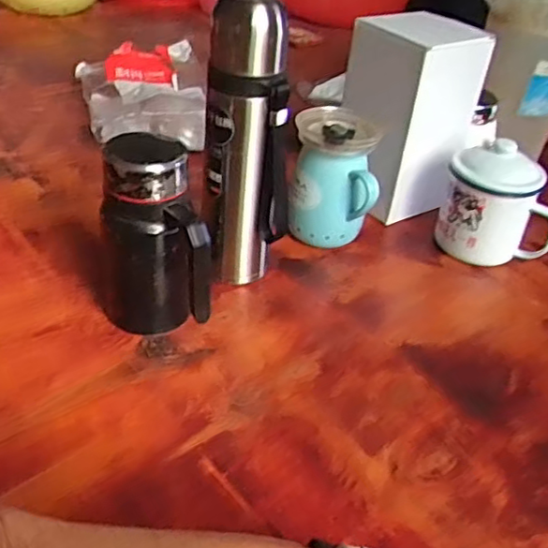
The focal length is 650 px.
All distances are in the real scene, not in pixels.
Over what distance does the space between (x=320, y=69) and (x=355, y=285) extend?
0.706 meters

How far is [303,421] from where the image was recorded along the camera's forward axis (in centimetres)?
48.9

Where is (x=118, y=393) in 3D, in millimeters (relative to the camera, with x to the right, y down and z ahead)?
(-118, 91, 489)

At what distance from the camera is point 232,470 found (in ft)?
1.461

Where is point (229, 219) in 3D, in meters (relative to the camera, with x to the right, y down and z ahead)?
(-0.040, -0.049, 0.585)

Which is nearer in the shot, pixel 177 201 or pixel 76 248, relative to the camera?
pixel 177 201

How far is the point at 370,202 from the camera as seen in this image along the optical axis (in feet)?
2.041

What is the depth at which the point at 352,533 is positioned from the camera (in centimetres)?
41.8

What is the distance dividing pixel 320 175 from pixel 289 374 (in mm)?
213

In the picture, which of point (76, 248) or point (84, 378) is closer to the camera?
point (84, 378)

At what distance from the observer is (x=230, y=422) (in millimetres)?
481

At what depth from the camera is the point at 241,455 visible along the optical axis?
0.457 meters

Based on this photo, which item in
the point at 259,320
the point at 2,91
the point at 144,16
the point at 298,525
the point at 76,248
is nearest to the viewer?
the point at 298,525

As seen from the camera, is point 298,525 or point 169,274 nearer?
point 298,525

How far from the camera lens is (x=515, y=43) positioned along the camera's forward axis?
29.31 inches

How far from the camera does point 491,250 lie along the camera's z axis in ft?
2.311

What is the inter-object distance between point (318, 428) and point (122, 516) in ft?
0.508

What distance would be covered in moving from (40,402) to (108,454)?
73mm

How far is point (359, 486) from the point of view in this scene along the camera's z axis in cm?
44.9

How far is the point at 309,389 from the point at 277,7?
0.969 ft

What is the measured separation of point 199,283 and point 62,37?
881 mm

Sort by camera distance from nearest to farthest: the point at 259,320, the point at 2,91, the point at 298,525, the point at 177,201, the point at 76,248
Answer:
1. the point at 298,525
2. the point at 177,201
3. the point at 259,320
4. the point at 76,248
5. the point at 2,91

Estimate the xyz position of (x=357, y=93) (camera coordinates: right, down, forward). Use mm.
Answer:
(91, -196, 707)
